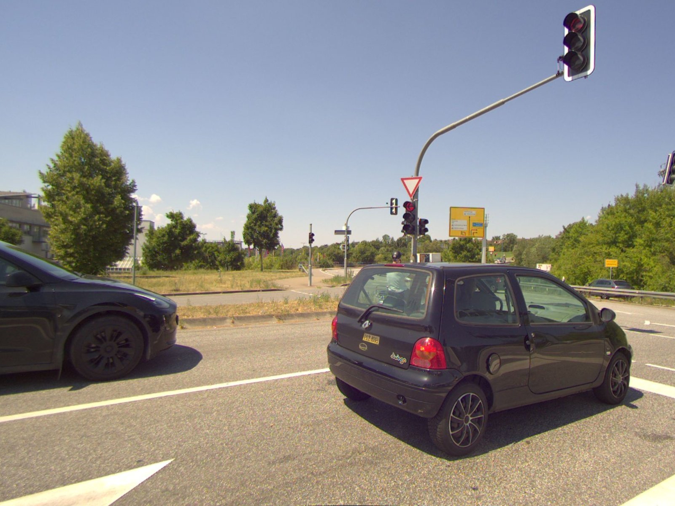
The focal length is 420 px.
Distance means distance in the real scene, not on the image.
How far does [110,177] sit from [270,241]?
22.1m

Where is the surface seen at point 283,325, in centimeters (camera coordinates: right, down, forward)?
(-108, 140, 838)

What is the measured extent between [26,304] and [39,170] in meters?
23.7

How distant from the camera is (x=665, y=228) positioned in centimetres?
3129

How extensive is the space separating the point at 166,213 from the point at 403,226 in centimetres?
3437

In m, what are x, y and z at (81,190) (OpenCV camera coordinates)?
(-15.23, -3.57, 25.42)

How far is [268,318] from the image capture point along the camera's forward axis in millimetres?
8936

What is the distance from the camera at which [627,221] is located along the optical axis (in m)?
38.4

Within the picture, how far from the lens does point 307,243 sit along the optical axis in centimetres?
2324

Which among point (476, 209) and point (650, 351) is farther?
point (476, 209)

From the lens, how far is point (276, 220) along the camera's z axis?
46.2 m

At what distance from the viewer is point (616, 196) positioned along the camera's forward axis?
1714 inches

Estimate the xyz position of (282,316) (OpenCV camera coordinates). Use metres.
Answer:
(-1.22, 1.35, 9.28)

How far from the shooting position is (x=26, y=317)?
4364 millimetres

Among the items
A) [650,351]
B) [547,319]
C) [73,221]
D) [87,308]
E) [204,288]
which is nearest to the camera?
[547,319]

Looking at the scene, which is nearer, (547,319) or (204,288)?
(547,319)

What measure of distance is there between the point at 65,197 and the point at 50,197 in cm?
86

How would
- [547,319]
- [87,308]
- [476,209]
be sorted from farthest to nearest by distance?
1. [476,209]
2. [87,308]
3. [547,319]

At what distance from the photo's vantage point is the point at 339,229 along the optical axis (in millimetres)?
34539

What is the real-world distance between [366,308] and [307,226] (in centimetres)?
1984

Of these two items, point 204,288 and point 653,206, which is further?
point 653,206

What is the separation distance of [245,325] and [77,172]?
20.3 m

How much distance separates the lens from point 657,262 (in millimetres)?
32576
